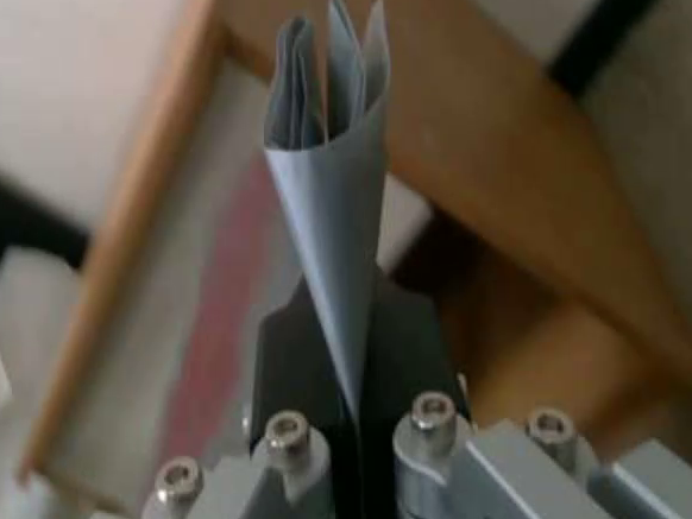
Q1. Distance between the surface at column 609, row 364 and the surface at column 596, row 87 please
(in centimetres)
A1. 32.3 cm

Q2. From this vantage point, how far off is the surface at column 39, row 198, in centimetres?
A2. 76.2 cm

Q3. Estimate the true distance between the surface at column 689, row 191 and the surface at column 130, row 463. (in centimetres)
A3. 53.7 cm

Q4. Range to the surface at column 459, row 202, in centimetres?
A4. 38.1 cm

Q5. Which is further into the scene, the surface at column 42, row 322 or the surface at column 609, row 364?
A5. the surface at column 42, row 322

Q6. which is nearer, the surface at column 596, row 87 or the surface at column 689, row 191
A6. the surface at column 689, row 191

